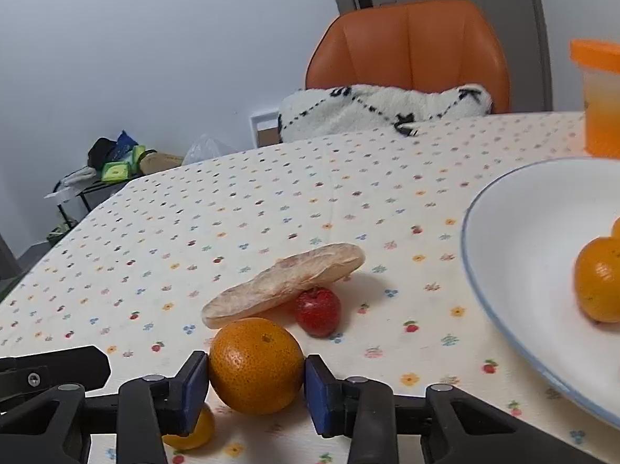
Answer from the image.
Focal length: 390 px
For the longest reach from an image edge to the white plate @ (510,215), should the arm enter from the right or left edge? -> left
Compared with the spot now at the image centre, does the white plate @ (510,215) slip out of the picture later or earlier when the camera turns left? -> earlier
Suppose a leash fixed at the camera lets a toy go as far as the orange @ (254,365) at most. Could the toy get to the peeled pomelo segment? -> no
